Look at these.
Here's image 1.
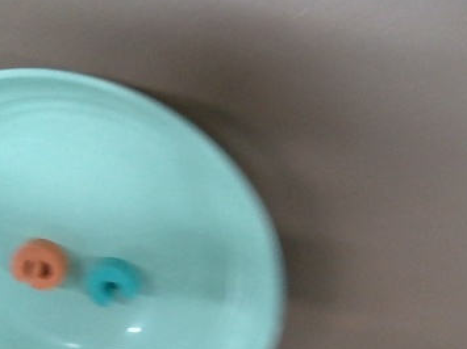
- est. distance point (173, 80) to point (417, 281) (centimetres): 14.5
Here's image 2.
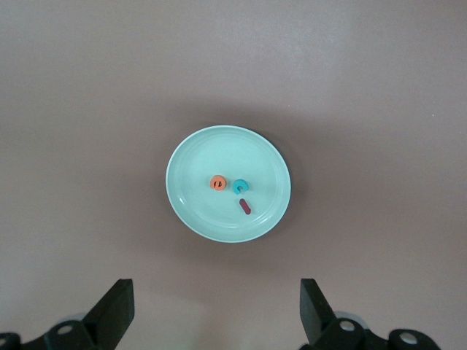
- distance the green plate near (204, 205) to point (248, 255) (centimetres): 12.5
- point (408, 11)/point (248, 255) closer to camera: point (408, 11)
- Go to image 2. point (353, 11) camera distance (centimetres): 36.2
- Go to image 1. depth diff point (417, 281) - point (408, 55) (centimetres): 3.3
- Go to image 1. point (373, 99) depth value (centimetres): 21.5
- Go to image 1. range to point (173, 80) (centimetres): 21.4
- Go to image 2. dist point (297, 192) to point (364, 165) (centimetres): 10.9
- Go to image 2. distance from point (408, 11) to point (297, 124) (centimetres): 19.4
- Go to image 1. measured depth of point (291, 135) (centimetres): 22.0
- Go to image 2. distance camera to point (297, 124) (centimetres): 42.0
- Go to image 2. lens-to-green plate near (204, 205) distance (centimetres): 47.6
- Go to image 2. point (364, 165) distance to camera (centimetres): 42.8
